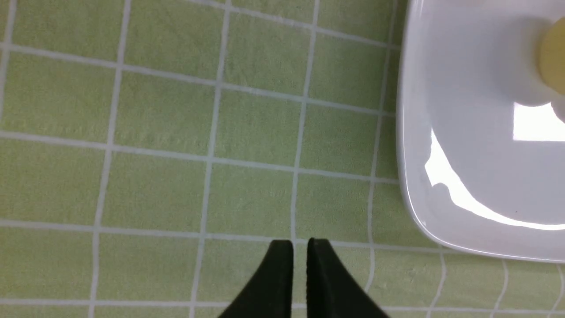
the point at (39, 96) distance to camera	18.0 centimeters.
camera-to-point at (64, 255) distance	18.4 centimeters.
depth reading for the plate near (463, 66)	23.4 centimeters.
more distant of the point at (517, 266) / the point at (333, 64)	The point at (517, 266).
distance camera to the point at (261, 244)	21.0 centimeters.
the point at (143, 148) depth	19.3 centimeters.
lens-to-point at (101, 160) distance	18.8 centimeters.
